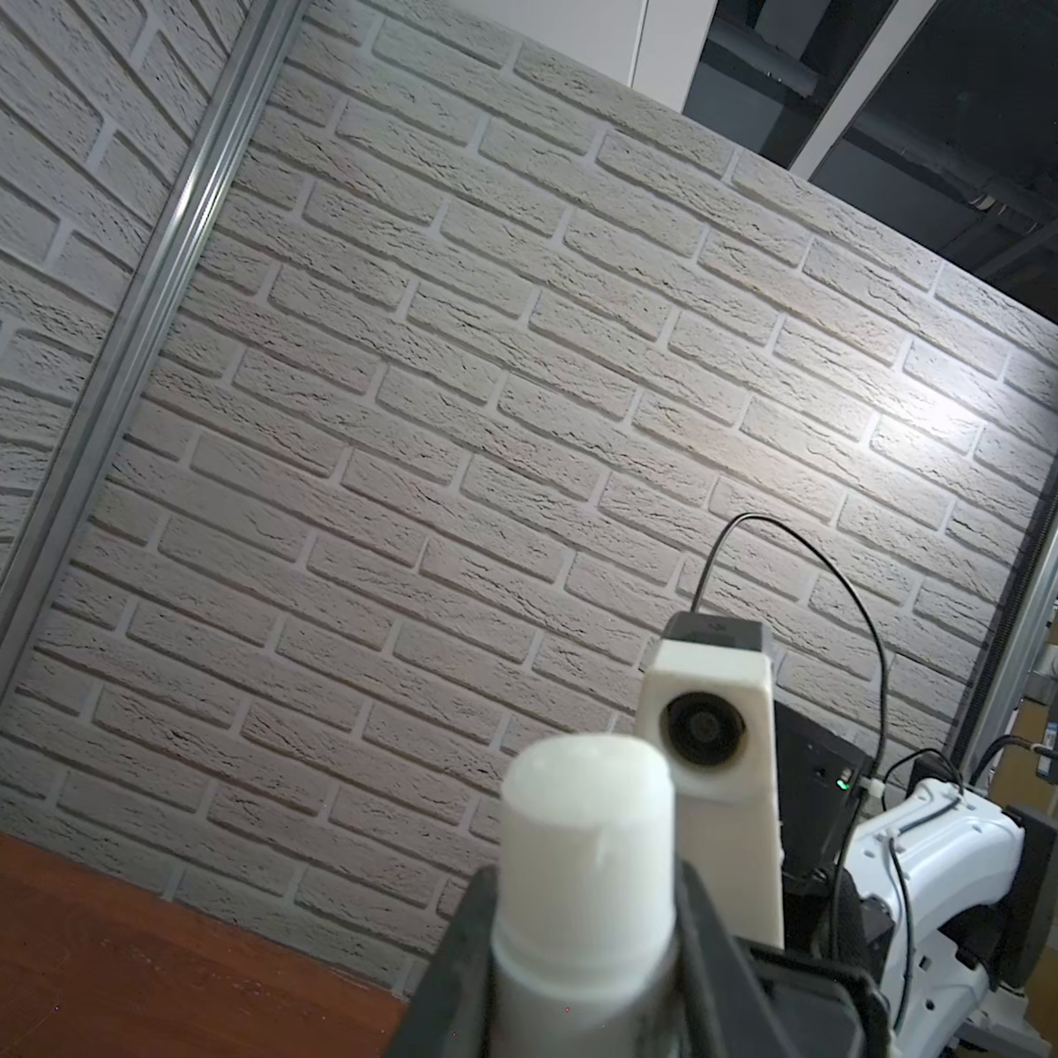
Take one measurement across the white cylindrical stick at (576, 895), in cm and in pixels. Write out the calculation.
True size: about 2.2 cm
Edges: (498, 895), (674, 897)
Size in the image = sqrt((674 - 498)^2 + (897 - 895)^2) = 176 px
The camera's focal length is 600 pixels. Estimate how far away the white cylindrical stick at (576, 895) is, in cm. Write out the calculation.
Depth = focal length * true size / size in the image = 600 * 2.2 / 176 = 7.5 cm
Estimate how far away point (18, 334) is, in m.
0.522
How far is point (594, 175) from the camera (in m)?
0.659
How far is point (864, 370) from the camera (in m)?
0.690
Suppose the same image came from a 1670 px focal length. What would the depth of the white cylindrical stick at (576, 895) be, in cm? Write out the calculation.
Depth = focal length * true size / size in the image = 1670 * 2.2 / 176 = 20.9 cm
